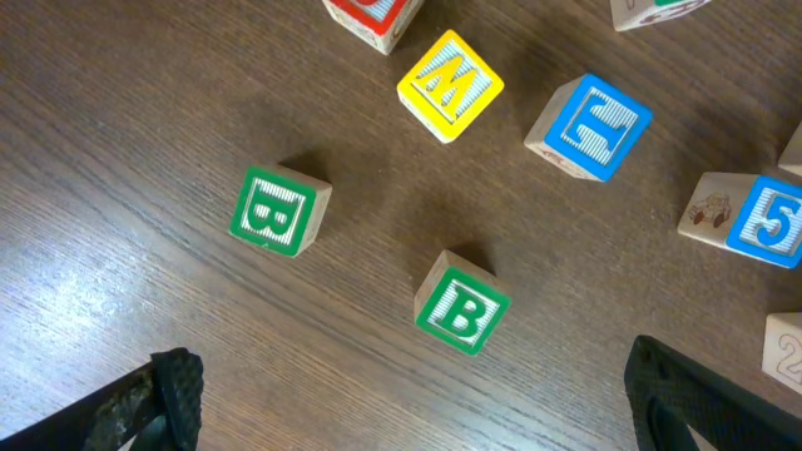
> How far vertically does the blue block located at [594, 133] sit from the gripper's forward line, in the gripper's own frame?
0.036 m up
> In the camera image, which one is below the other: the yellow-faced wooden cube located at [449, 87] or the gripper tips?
the gripper tips
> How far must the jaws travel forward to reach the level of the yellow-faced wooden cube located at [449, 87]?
0.088 m
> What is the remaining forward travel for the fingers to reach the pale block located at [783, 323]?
0.076 m
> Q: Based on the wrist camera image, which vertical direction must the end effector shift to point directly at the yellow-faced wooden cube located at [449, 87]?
up
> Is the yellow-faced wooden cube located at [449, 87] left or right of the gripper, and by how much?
0.018 m to the right
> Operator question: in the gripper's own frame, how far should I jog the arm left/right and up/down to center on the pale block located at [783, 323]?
0.176 m to the right, 0.050 m down
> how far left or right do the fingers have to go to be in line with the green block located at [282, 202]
0.047 m to the left
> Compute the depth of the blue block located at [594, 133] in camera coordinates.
0.153 m
